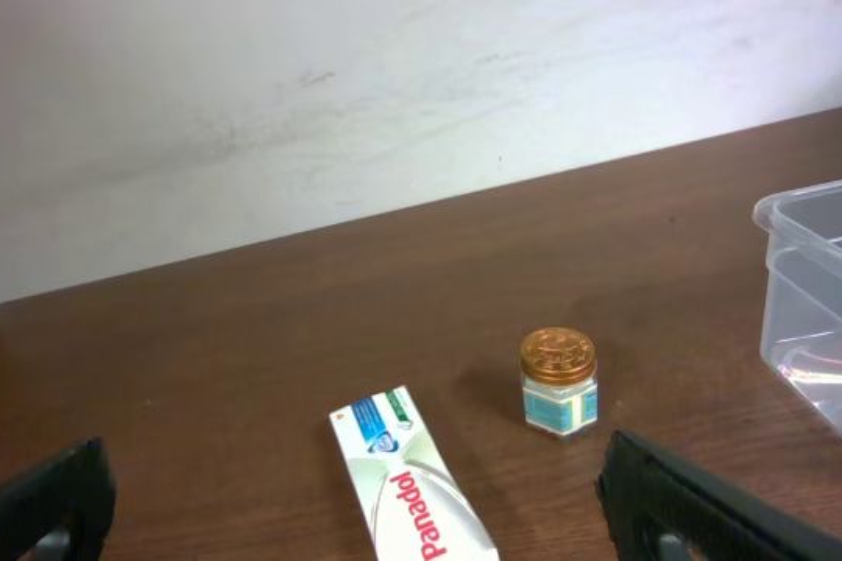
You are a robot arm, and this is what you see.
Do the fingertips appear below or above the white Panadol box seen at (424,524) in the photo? above
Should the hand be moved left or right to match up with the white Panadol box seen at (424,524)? right
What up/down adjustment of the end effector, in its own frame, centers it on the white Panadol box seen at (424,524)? down 13.1 cm
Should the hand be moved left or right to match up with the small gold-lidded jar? right
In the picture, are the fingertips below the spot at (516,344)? yes
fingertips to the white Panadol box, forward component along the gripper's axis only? around 9.0 cm
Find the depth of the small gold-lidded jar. around 27.7 cm
